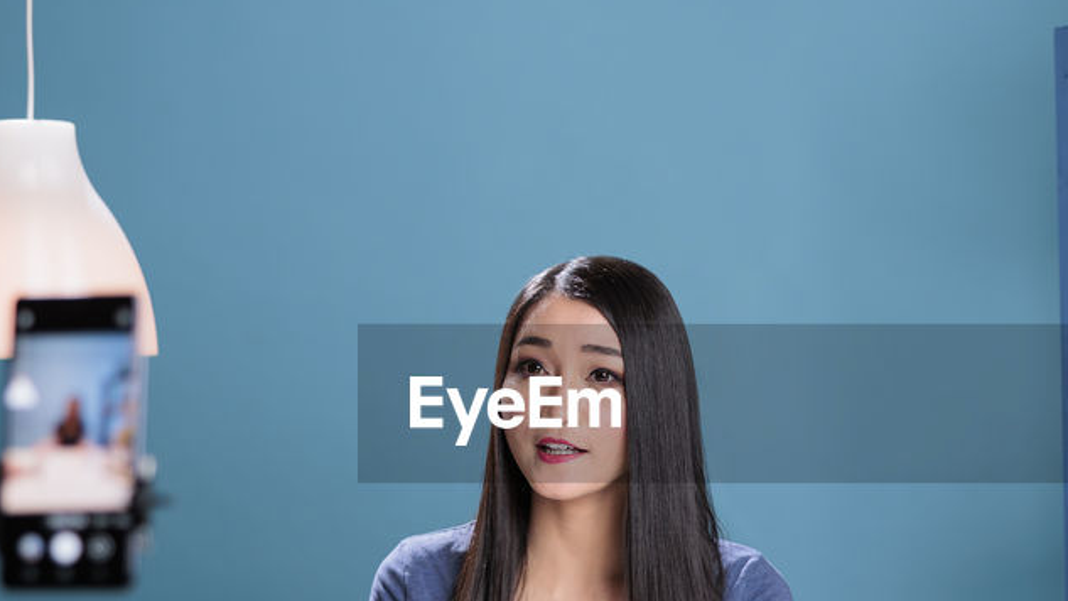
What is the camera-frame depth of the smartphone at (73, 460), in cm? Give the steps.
Opposite edges: (75, 296), (73, 589)
Real span across the view: about 13.5 cm
Apparent span = sqrt((75 - 73)^2 + (589 - 296)^2) = 293 px
Focal length: about 1850 px
Depth = focal length * real span / apparent span = 1850 * 13.5 / 293 = 85.2 cm
